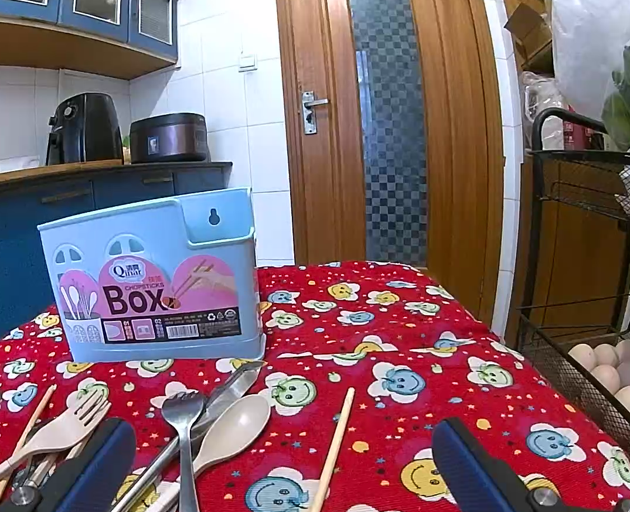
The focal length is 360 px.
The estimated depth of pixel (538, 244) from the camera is 0.41 metres.
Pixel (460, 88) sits 1.25 metres from the camera.
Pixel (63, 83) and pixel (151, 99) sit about 0.48 metres from each other.
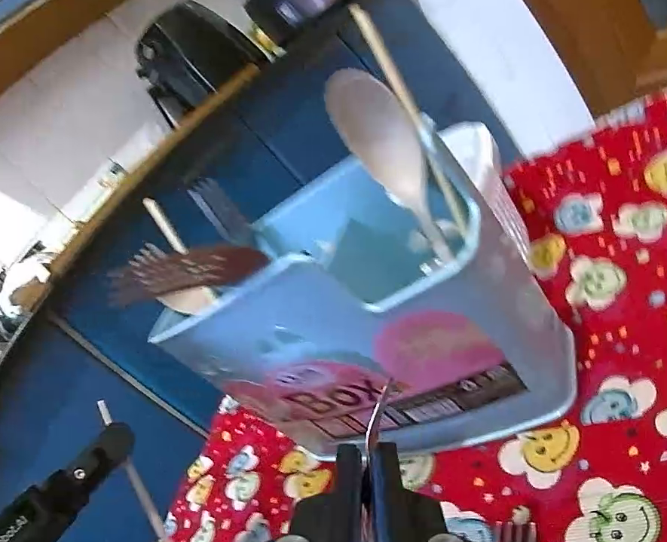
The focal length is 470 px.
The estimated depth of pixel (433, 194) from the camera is 0.20 metres.
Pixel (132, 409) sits 0.62 metres from the camera.
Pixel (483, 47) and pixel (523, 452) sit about 1.35 metres from each other.
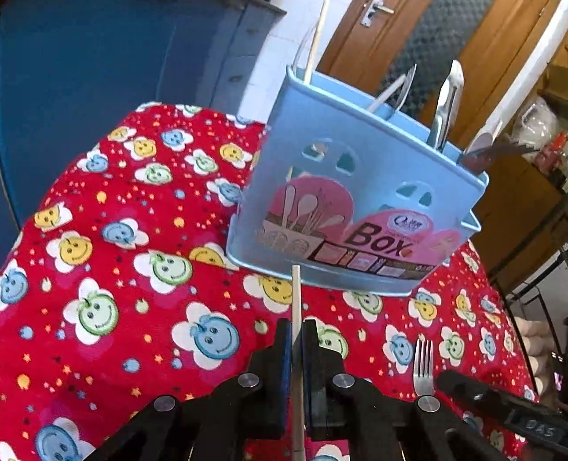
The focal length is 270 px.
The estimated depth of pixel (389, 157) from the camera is 0.14 metres.
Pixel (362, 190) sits 0.15 metres from the camera.
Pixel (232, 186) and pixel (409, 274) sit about 0.19 metres from each other.
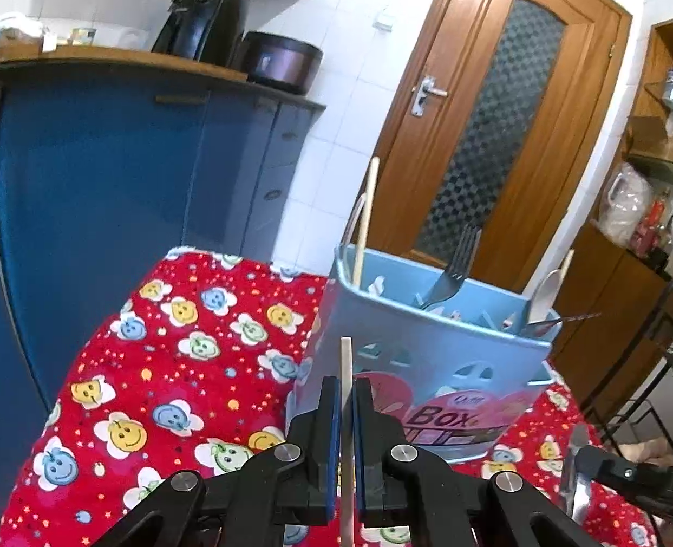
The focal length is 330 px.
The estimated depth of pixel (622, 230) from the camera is 0.88 metres.
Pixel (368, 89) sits 1.23 metres from the camera.
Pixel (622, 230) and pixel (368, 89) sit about 1.13 metres from each other.
